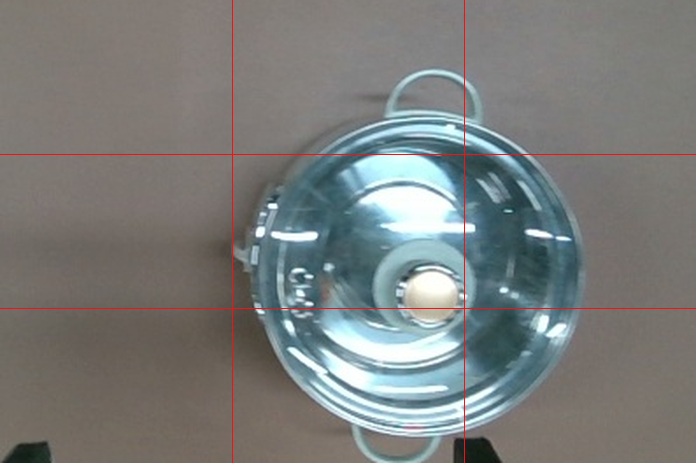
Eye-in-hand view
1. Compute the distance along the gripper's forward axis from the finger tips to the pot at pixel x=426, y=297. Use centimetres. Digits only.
28.5
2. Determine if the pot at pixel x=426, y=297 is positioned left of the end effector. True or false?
false
